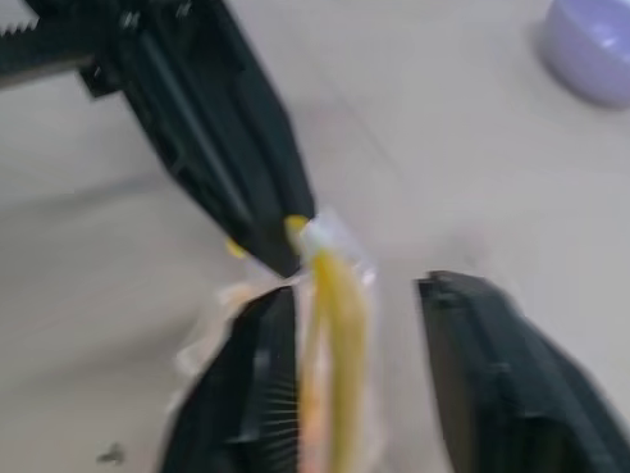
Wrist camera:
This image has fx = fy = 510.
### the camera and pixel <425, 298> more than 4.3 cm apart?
Yes

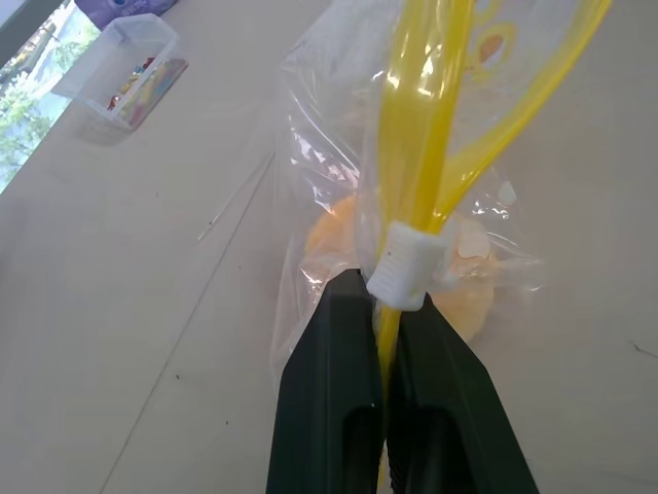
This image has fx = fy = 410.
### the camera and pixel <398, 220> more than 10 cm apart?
No

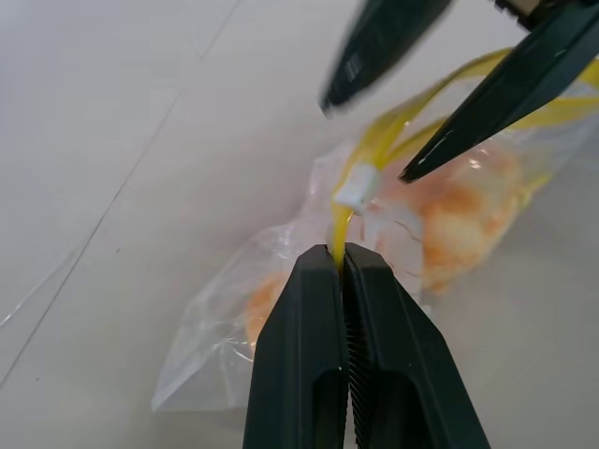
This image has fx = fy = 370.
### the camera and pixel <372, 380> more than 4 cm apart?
Yes

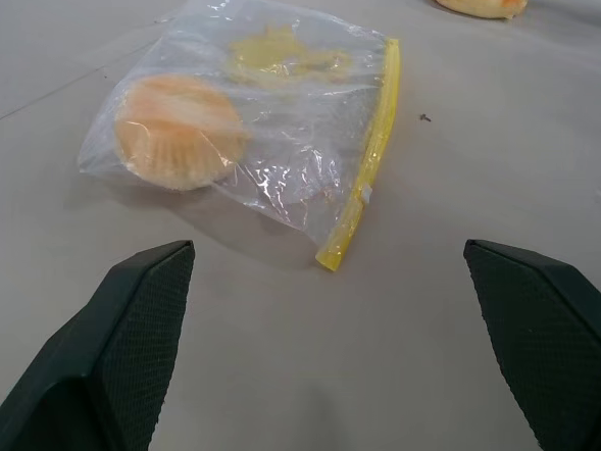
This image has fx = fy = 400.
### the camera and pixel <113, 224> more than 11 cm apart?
Yes

